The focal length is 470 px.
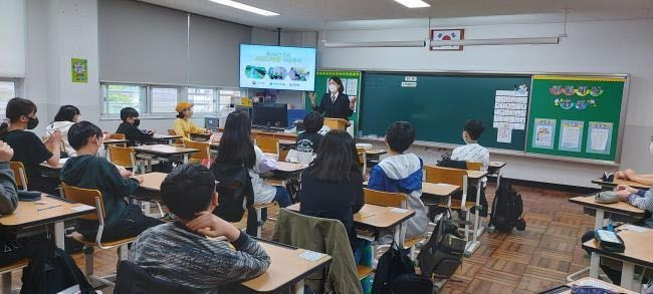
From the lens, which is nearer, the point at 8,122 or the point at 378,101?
the point at 8,122

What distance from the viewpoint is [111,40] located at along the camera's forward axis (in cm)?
684

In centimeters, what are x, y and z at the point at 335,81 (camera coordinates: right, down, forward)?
(13, -96, 687)

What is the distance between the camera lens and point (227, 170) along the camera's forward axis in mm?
3238

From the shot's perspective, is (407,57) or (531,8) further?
(407,57)

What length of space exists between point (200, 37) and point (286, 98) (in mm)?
2249

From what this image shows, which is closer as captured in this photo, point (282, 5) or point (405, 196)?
point (405, 196)

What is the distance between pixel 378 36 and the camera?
8.62 metres

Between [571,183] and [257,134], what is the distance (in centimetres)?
489

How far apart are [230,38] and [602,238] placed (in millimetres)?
7700

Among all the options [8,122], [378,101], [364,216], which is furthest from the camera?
[378,101]

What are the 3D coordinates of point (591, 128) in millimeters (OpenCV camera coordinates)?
(3868, -264, 6836)

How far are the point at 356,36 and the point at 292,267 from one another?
299 inches

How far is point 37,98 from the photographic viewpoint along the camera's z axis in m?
6.14

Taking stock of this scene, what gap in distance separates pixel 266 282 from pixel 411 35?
290 inches

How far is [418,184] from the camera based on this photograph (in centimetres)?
312

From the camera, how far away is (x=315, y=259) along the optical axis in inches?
72.6

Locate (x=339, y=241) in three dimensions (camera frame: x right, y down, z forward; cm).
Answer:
(6, 44, 217)

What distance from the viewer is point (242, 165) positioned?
10.9ft

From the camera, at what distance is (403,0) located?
5781 mm

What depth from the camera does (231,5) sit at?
685cm

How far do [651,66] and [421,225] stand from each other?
544cm

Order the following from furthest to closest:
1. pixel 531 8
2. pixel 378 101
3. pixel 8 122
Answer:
pixel 378 101 > pixel 531 8 > pixel 8 122
